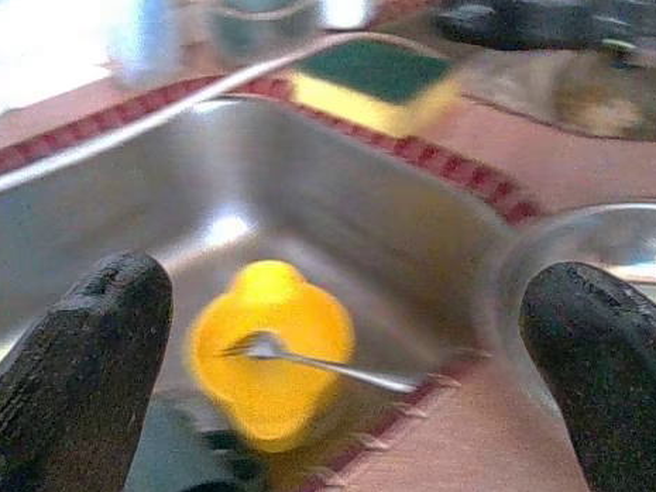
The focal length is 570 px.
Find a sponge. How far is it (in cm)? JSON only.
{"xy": [392, 89], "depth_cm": 36.8}
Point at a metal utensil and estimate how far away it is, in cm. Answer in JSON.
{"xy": [261, 346], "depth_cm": 37.8}
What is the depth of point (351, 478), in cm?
19.0
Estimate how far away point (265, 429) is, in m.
0.33
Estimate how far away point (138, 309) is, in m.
0.09
